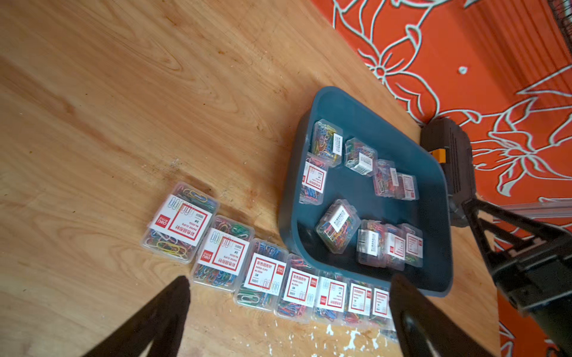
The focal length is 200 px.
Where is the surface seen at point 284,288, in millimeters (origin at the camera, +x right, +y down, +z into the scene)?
(-7, 136, 250)

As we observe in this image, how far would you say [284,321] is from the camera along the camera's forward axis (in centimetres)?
26.4

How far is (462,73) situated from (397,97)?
141 millimetres

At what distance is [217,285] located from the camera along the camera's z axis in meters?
0.22

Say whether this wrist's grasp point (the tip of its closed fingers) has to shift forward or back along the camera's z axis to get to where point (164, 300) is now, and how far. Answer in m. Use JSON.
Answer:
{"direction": "back", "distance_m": 0.018}

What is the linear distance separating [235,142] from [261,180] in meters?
0.06

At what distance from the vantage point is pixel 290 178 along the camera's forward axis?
27.7 centimetres

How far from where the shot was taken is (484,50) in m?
0.42

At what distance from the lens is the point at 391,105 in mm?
519

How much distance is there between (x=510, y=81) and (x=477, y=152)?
0.753ft

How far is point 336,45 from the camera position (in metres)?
0.46

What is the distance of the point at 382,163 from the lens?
0.41m

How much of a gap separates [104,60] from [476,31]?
63.3 centimetres

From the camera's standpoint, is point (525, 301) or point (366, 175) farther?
point (366, 175)

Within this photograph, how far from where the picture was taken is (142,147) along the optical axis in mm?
228

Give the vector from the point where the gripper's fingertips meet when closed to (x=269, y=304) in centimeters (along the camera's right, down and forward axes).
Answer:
(-2.4, 9.8, 14.5)

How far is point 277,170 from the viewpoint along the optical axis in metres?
0.31

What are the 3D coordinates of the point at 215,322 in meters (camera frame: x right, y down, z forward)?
(-0.084, 0.159, 0.226)

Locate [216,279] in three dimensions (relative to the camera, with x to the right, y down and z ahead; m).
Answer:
(-0.078, 0.107, 0.215)

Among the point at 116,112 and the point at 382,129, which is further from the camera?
the point at 382,129

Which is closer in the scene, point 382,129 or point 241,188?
point 241,188

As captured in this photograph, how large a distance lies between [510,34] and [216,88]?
56.2 centimetres

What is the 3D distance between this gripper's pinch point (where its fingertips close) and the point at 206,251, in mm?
151

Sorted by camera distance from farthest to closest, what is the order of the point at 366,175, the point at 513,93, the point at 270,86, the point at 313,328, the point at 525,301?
1. the point at 513,93
2. the point at 366,175
3. the point at 270,86
4. the point at 313,328
5. the point at 525,301

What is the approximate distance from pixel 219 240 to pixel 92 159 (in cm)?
15.0

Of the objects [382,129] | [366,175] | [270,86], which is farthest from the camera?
[366,175]

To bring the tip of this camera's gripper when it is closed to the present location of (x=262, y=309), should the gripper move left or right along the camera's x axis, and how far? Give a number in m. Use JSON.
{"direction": "left", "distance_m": 0.032}
